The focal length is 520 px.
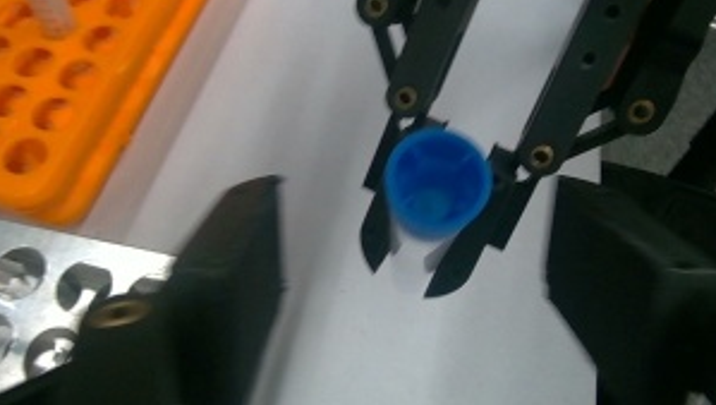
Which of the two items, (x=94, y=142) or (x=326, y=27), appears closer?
(x=94, y=142)

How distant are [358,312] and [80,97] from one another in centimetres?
16.4

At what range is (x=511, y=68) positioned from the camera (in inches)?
12.69

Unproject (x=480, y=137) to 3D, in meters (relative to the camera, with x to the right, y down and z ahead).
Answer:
(0.072, -0.038, 0.302)

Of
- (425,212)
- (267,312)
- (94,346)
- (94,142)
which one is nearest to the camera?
(94,346)

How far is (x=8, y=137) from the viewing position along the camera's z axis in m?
0.226

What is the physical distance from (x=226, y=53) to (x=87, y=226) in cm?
12.5

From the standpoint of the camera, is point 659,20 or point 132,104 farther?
point 132,104

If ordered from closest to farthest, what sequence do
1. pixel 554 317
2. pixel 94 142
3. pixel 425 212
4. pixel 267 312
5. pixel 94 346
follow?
pixel 94 346
pixel 267 312
pixel 425 212
pixel 94 142
pixel 554 317

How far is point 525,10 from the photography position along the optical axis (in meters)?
0.341

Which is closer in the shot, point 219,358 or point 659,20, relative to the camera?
point 219,358

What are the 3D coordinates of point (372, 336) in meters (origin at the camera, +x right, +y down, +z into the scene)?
(0.007, 0.065, 0.255)

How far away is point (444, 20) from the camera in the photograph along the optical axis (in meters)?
0.121

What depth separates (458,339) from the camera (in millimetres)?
257

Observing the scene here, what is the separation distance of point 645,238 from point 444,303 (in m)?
0.191

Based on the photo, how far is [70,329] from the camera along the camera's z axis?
174mm

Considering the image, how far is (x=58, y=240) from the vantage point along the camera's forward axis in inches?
7.32

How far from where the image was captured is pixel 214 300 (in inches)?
2.82

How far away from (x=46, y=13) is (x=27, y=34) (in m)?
0.024

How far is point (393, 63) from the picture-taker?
0.132 m

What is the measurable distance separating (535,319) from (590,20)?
187 mm

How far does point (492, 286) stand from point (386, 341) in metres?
0.062

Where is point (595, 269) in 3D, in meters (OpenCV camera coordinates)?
(0.040, 0.011, 0.087)
